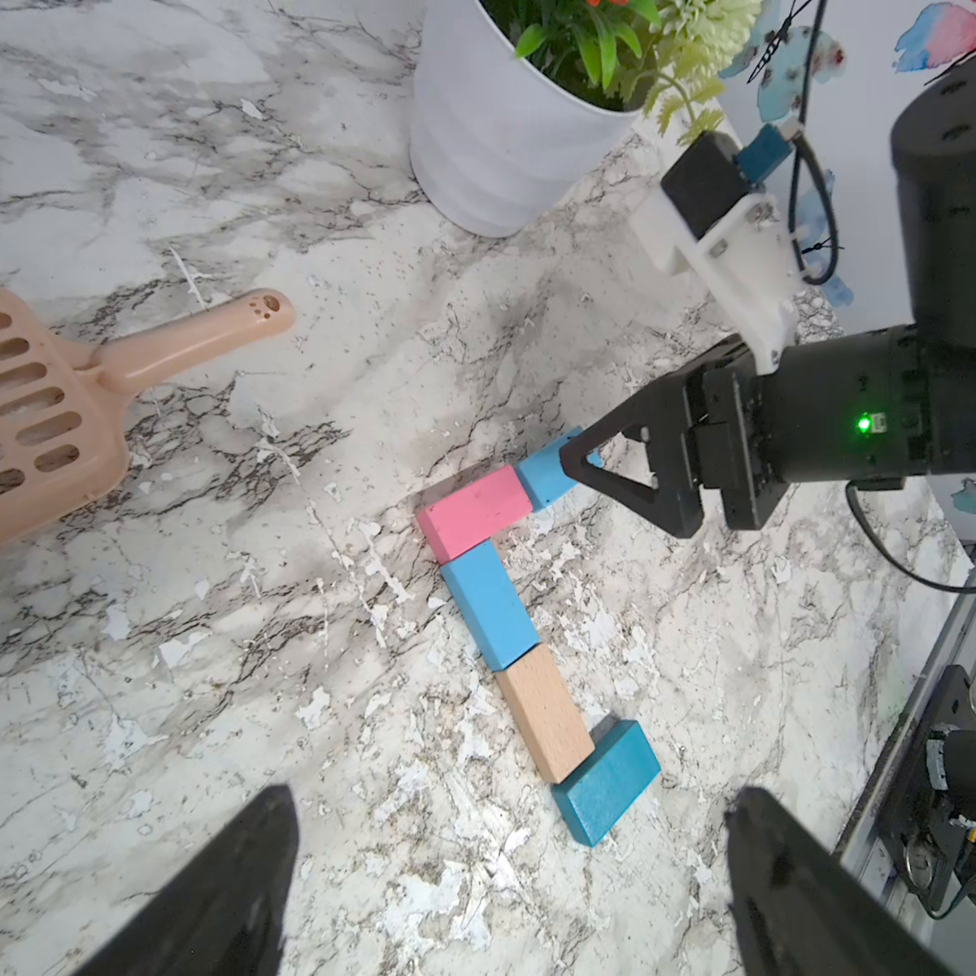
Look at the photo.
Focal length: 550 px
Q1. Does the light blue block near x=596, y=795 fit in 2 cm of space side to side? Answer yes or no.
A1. No.

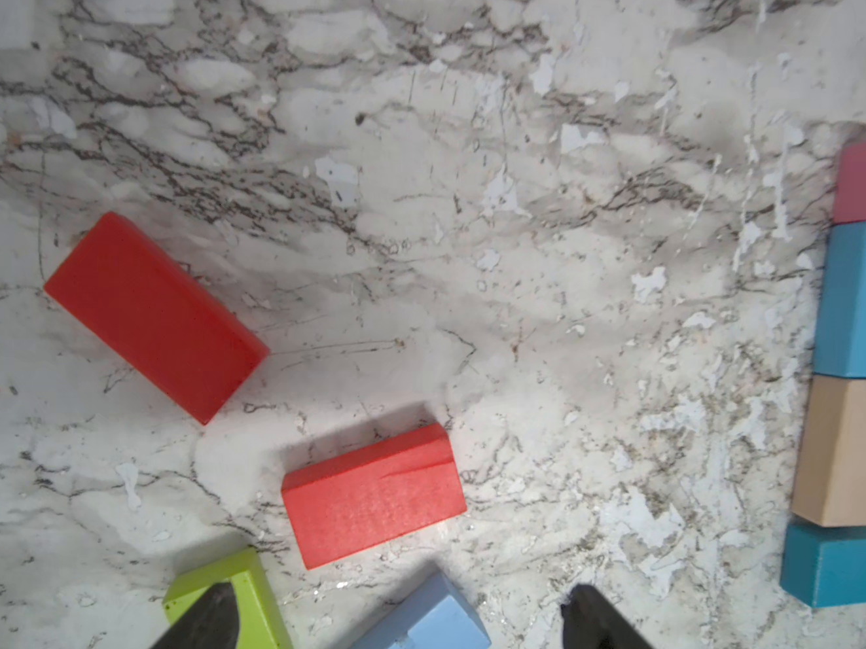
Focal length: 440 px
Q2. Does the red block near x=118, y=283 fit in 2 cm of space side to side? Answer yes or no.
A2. No.

